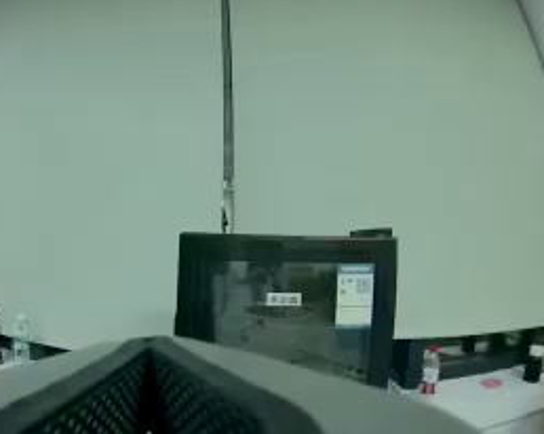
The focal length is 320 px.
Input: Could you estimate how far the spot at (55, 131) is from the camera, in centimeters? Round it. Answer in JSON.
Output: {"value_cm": 112}
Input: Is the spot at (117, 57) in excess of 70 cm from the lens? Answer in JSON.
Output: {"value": true}
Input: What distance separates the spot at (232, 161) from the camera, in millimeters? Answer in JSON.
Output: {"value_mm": 1258}
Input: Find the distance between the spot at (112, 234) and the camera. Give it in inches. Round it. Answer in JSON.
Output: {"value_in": 45}
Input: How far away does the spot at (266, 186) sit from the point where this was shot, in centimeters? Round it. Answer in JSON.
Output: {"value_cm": 128}
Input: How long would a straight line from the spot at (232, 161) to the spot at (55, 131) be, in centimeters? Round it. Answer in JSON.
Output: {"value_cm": 79}
